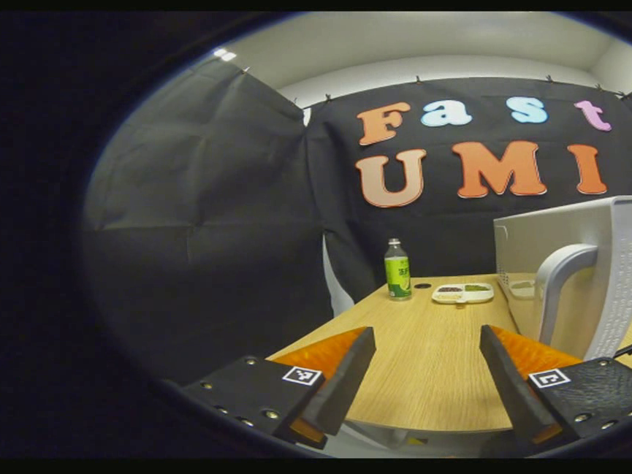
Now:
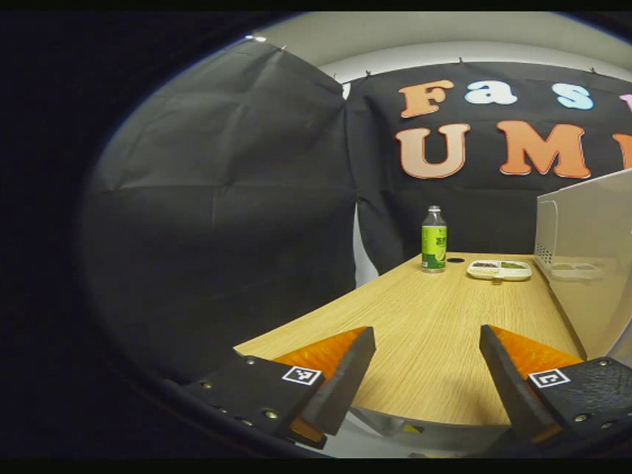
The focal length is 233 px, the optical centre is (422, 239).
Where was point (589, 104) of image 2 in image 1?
[543, 116]
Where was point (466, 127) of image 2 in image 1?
[422, 152]
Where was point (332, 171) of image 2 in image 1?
[297, 204]
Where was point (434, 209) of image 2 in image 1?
[394, 241]
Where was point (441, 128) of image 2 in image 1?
[399, 155]
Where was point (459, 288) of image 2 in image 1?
[425, 314]
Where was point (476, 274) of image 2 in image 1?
[441, 300]
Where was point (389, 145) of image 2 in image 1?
[350, 174]
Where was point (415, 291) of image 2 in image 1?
[385, 319]
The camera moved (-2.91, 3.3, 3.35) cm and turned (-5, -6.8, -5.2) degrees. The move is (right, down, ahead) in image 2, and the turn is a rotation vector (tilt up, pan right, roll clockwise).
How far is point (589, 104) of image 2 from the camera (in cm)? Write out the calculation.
Match in image 1: (543, 116)
Lens distortion: too large to triangulate
Estimated depth ≈ 64.1 cm
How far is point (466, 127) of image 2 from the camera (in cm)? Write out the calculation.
Match in image 1: (422, 152)
Lens distortion: too large to triangulate
Estimated depth ≈ 85.5 cm
